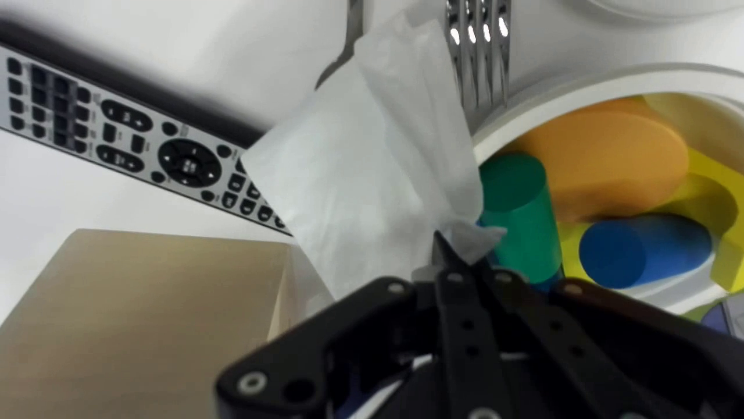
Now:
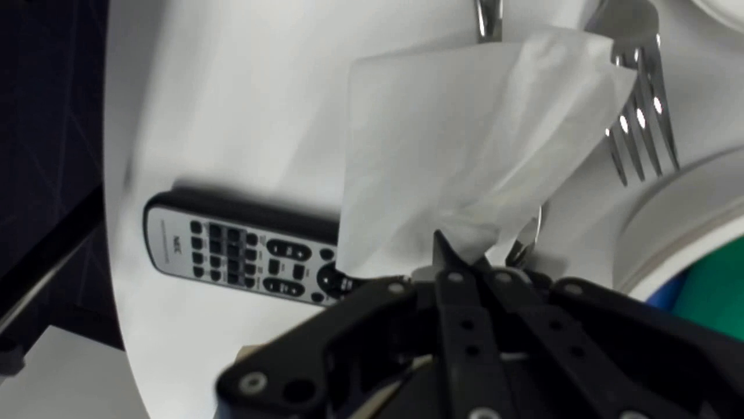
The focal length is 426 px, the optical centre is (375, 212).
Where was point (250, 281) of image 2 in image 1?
[81, 146]
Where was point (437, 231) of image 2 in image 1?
moved
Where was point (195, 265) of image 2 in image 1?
[13, 114]
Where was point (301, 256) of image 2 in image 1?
[140, 125]
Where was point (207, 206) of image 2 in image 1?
[29, 44]
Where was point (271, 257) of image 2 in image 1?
[106, 121]
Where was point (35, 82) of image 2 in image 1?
out of view
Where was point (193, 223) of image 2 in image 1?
[11, 61]
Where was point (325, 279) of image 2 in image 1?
[167, 157]
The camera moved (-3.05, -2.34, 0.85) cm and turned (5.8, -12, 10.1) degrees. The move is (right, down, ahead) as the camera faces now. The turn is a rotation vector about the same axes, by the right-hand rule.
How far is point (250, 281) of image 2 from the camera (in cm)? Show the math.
In image 1: (81, 146)
Lens distortion: small
Corrected for the turn = (81, 146) rotated by (-5.8, 12, -10.1) degrees = (196, 233)
Shift in x = 196 - 250 = -54 px
Pixels from centre = 196 - 375 = -179 px
Depth = (focal length · move right - pixels from centre · move ahead) / shift = (426 · (-3.05) - (-179) · 0.85) / (-54) = (-1299.3 - (-152.15)) / (-54) = -1147.15 / (-54) = 21.2 cm
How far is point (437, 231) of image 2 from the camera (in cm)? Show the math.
In image 1: it moved, so can't triangulate
Depth ≈ 16.2 cm
